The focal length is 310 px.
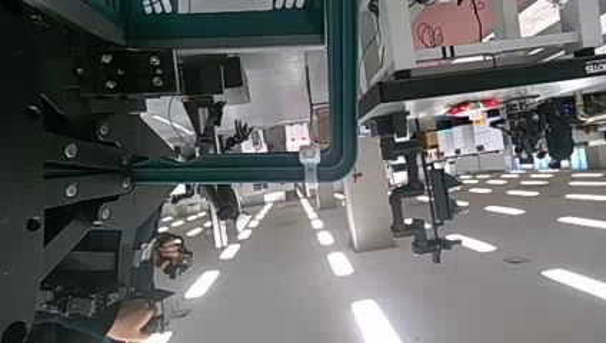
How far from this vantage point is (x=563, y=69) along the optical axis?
1.388 m

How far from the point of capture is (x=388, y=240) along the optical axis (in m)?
5.654

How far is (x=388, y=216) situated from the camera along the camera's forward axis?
18.340ft

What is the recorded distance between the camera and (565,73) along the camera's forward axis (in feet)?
4.557

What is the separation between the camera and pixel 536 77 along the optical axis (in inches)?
54.37
